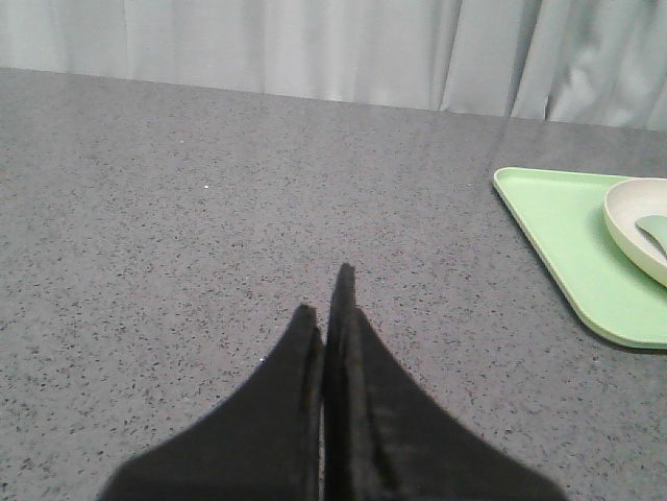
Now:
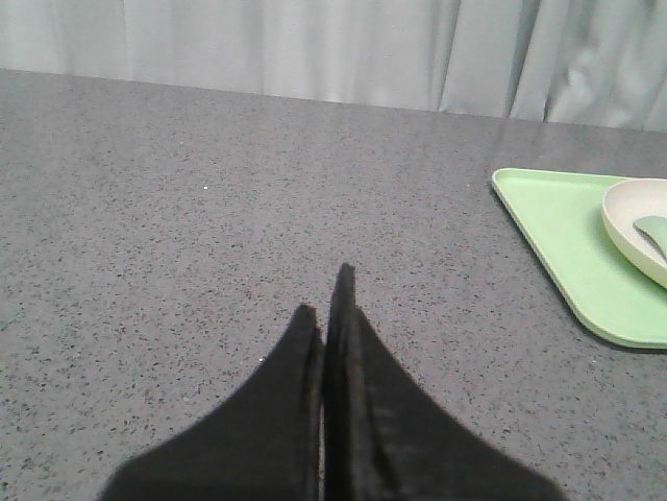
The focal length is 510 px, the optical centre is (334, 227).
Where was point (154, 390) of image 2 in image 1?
[155, 390]
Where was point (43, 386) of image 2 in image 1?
[42, 386]
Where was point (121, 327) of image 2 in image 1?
[121, 326]
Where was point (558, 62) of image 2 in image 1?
[559, 61]
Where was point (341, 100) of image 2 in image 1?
[342, 99]
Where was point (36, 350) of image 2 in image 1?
[36, 349]
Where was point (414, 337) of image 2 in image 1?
[415, 337]
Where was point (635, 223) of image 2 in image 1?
[636, 223]
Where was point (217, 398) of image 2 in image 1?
[217, 398]
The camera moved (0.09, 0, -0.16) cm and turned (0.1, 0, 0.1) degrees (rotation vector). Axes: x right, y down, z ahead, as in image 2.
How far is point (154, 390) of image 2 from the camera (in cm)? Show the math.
Match in image 1: (155, 390)
Lens distortion: small
Without the rotation = (155, 390) rotated by (-0.1, 0, -0.1) degrees = (155, 391)
Parallax in x = 155 − 154 = 1 px, too small to triangulate
Depth by eye ≈ 29.8 cm
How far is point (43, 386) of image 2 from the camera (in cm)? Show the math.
Match in image 1: (42, 386)
Lens distortion: small
Without the rotation = (42, 386) rotated by (-0.1, 0, -0.1) degrees = (42, 387)
Parallax in x = 42 − 43 = -1 px, too small to triangulate
Depth by eye ≈ 29.2 cm
